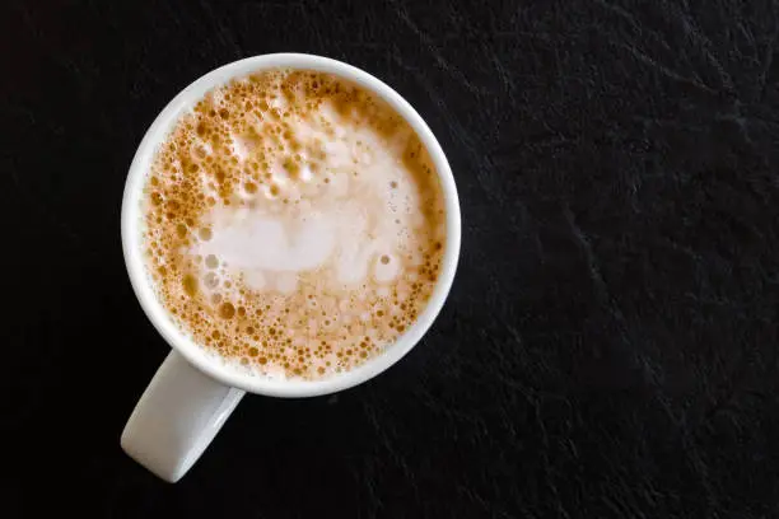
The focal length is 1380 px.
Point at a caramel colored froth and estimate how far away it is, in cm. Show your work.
Pixel: (293, 223)
Edges: (227, 85), (359, 363)
Size in the image = sqrt((359 - 227)**2 + (363 - 85)**2) = 308 px
Actual size ~ 7.8 cm
Distance = focal length * actual size / size in the image = 1380 * 7.8 / 308 = 34.9 cm
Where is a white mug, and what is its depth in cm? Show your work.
Pixel: (190, 366)
Edges: (152, 470), (358, 69)
Size in the image = sqrt((358 - 152)**2 + (470 - 69)**2) = 451 px
Actual size ~ 11.4 cm
Distance = focal length * actual size / size in the image = 1380 * 11.4 / 451 = 34.9 cm
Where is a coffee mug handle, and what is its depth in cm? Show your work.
Pixel: (177, 417)
Edges: (144, 466), (206, 375)
Size in the image = sqrt((206 - 144)**2 + (466 - 375)**2) = 110 px
Actual size ~ 2.8 cm
Distance = focal length * actual size / size in the image = 1380 * 2.8 / 110 = 35.1 cm
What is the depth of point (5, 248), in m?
0.40
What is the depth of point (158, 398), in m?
0.35
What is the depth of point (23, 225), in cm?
40.1
